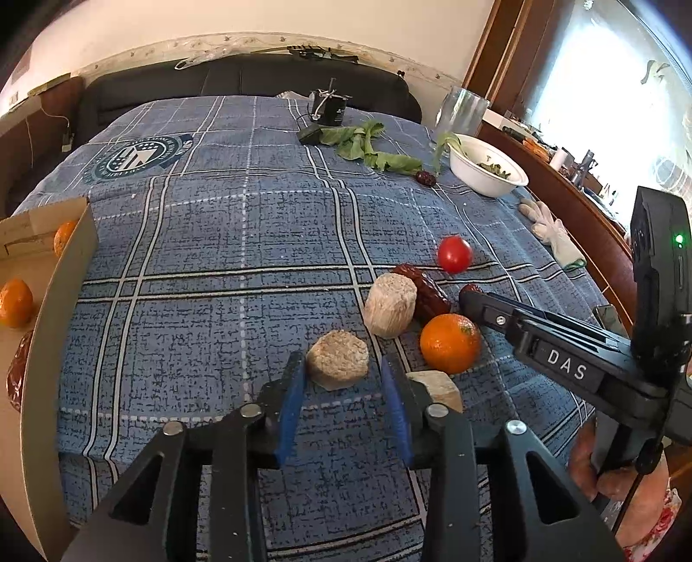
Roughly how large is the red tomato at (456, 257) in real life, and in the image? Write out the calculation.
Actual size: about 3.0 cm
Edge pixels: (440, 241), (467, 268)
Size in pixels = sqrt((467 - 440)^2 + (268 - 241)^2) = 38 px
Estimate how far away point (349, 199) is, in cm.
20.4
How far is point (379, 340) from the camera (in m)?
0.149
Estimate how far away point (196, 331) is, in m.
0.124
